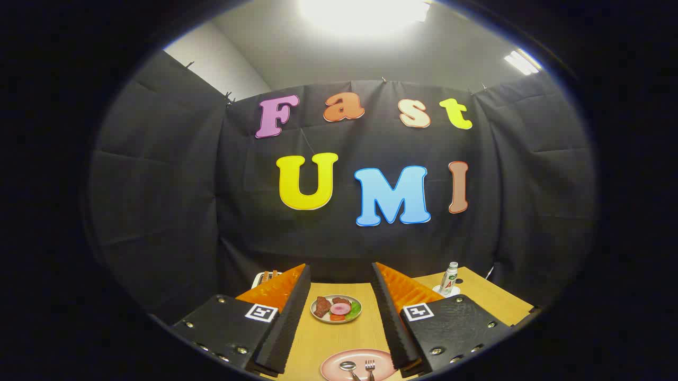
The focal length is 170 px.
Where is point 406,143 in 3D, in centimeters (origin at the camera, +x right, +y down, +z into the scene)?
(31.3, -31.0, 79.4)

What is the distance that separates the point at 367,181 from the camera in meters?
0.801

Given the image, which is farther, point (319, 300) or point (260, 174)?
point (260, 174)

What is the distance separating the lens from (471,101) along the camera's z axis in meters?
0.776

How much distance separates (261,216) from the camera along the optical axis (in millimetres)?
817

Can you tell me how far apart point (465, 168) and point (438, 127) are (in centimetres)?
30.0

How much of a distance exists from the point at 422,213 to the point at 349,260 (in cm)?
45.2

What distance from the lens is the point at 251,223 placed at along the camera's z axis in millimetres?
818

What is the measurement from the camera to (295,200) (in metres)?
0.809

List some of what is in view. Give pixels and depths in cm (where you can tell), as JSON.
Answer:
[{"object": "wooden table", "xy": [492, 299]}, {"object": "metal fork", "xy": [369, 365]}, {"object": "small bottle", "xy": [449, 279], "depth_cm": 55.8}, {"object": "metal spoon", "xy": [348, 366]}]

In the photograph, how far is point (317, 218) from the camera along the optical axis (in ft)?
2.667

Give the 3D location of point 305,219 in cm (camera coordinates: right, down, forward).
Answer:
(-18.6, 12.0, 81.4)

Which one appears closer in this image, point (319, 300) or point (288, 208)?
point (319, 300)

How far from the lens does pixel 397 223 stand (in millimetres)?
807

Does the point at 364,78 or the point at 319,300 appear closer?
the point at 319,300

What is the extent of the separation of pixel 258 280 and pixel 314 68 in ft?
5.903

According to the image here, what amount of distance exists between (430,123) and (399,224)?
0.654 metres

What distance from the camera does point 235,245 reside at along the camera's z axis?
32.32 inches
